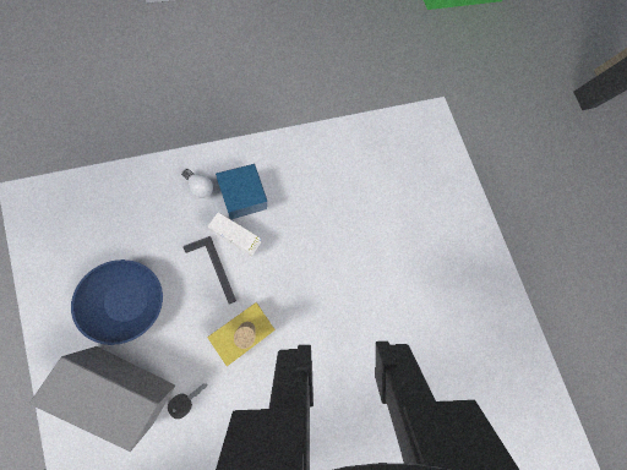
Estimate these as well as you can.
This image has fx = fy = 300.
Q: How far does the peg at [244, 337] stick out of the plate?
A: 64 millimetres
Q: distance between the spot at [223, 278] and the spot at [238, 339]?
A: 102 millimetres
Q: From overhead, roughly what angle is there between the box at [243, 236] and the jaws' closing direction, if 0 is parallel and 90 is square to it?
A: 33°
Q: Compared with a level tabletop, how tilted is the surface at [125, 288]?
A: 1°
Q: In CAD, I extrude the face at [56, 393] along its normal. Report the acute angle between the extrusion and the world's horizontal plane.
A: 90°
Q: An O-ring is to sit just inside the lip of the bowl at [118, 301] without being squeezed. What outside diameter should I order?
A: 83 millimetres
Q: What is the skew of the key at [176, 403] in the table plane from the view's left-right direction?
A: 38°
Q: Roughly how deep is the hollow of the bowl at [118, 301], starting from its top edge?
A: 20 millimetres
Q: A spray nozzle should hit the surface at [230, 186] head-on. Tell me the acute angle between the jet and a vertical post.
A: 0°
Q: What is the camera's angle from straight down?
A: 16°
